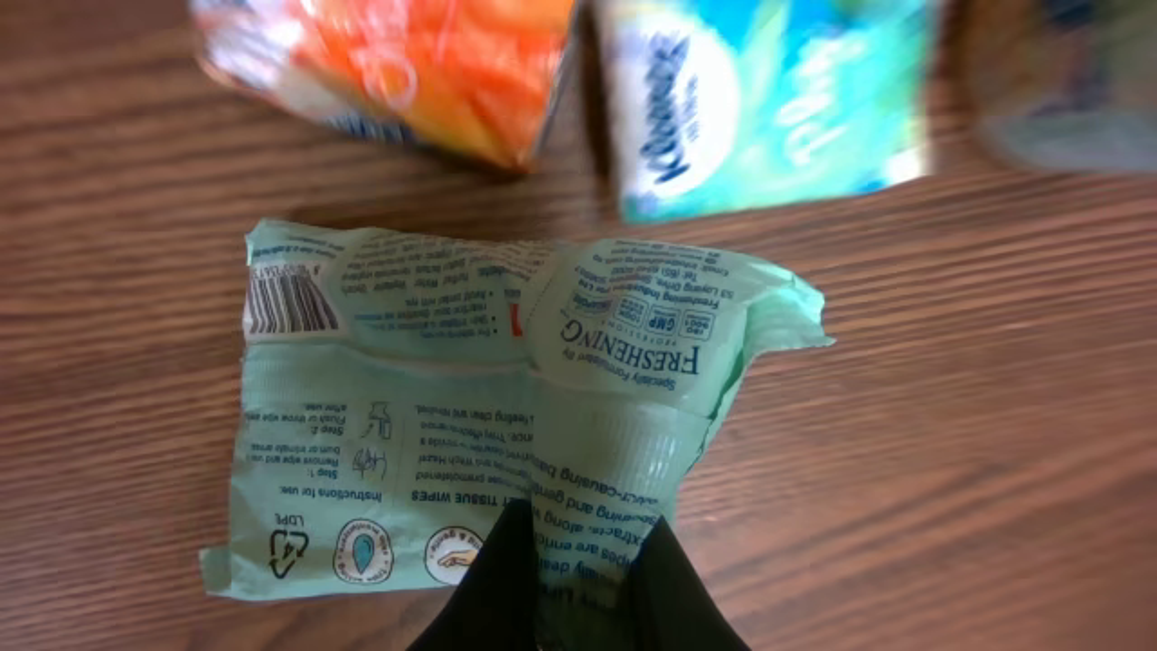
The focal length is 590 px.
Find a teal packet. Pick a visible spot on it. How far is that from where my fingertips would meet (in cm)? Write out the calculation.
Where the fingertips would meet: pixel (574, 534), depth ≈ 9.5 cm
Teal packet: pixel (765, 109), depth ≈ 12.4 cm
Forward = object depth - fingertip depth = 12.4 - 9.5 = 2.9 cm
Right of the fingertips ≈ 4.0 cm
Down from the fingertips ≈ -8.0 cm
Total distance = sqrt(forward^2 + right^2 + down^2) = sqrt(2.9^2 + 4.0^2 + (-8.0)^2) = 9.4 cm
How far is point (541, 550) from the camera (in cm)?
7.3
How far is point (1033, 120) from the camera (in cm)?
14.1
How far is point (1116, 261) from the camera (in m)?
0.18
